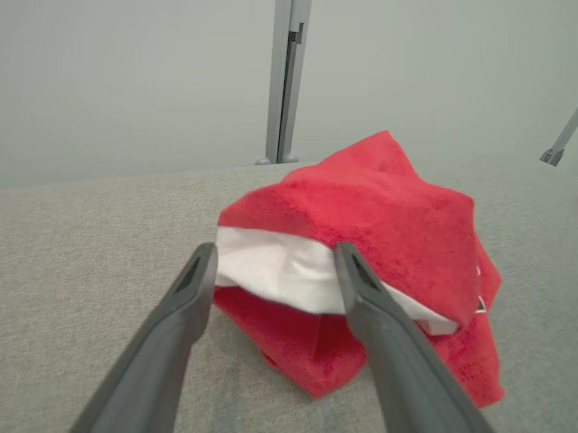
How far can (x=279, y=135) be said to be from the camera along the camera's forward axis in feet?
2.229

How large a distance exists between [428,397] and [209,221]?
0.743 ft

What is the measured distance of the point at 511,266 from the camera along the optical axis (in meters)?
0.260

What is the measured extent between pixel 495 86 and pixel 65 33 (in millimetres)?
955

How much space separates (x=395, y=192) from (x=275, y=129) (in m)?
0.555

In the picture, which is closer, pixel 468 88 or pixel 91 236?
pixel 91 236

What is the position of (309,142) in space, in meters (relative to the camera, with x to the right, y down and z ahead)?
(0.050, -0.176, 0.711)

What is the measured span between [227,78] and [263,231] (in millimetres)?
509

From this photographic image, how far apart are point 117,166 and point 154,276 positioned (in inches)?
17.94

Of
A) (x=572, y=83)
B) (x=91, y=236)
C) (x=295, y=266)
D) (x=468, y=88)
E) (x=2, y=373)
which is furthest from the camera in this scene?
(x=572, y=83)

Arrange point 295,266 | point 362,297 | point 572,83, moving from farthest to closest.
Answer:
1. point 572,83
2. point 295,266
3. point 362,297

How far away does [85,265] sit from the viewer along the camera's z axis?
200mm

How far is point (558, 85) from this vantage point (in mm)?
856

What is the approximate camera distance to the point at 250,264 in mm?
120

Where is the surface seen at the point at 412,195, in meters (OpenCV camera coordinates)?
(0.057, -0.010, 0.136)

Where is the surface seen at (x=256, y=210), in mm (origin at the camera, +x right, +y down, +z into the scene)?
(-14, -2, 128)

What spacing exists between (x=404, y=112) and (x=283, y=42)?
14.04 inches

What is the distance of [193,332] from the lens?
7.8 centimetres

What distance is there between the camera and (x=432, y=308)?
0.400ft

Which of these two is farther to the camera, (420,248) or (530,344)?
(530,344)

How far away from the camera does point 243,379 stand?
150mm

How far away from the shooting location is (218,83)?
55.0cm

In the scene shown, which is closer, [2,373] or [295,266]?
[295,266]
